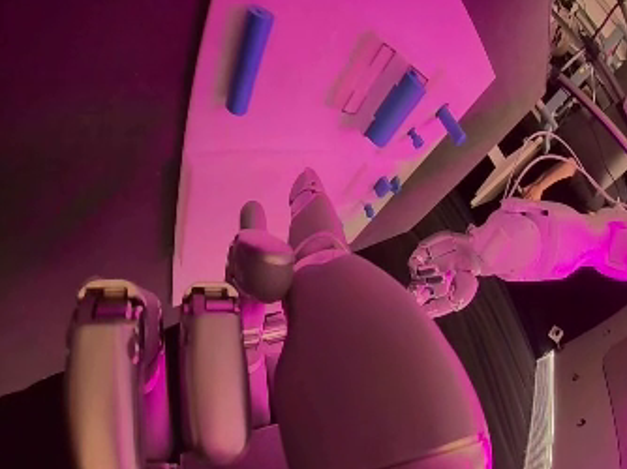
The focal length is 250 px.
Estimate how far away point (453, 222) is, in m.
2.066
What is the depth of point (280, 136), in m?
0.190
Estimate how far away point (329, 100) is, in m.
0.184
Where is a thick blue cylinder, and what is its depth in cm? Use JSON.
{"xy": [258, 25], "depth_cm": 9.7}
